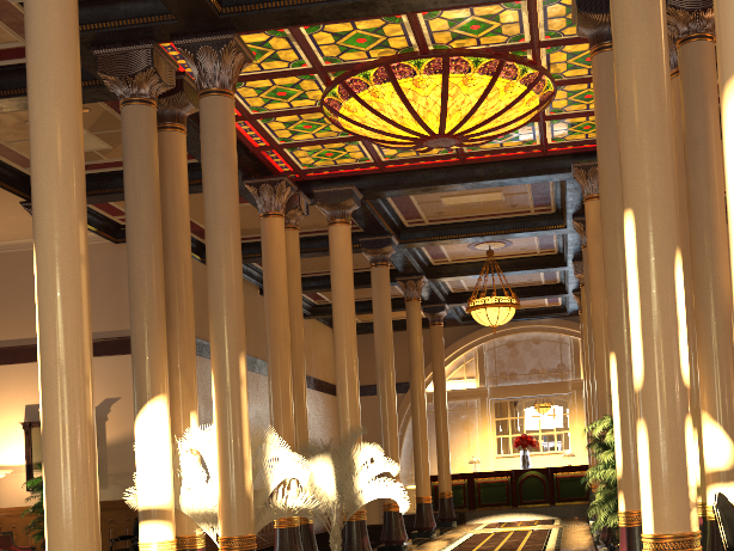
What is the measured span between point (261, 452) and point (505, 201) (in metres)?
9.37

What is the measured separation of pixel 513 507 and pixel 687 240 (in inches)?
731

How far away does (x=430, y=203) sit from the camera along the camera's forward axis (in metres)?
18.8

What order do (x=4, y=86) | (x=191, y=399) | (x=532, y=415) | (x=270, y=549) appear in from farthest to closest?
(x=532, y=415) > (x=270, y=549) > (x=4, y=86) > (x=191, y=399)

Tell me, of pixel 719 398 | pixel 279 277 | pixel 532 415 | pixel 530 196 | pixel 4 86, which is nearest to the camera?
pixel 719 398

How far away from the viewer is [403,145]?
13.7m

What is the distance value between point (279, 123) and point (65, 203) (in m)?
7.32

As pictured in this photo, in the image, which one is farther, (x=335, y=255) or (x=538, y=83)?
(x=335, y=255)

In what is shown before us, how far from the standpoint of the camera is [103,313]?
19.9 m

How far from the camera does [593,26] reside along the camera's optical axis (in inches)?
407

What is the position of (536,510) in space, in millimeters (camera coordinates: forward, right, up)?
(26911, 4579, -6232)

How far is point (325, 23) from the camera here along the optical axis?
11.4 m

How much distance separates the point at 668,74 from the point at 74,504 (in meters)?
4.72

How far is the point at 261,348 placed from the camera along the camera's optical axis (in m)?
24.6

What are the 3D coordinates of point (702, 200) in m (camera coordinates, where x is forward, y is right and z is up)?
(9.81, 3.16, 0.71)

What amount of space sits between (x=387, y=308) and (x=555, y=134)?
5.48 m

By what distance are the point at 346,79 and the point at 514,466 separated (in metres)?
20.6

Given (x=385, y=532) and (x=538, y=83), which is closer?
(x=538, y=83)

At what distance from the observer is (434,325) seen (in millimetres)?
27534

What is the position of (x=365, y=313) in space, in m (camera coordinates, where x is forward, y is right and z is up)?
(28.54, -0.02, -1.06)

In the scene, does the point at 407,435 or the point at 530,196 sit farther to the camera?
the point at 407,435

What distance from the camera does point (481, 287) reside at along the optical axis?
2712 centimetres

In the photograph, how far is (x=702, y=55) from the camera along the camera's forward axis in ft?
33.0
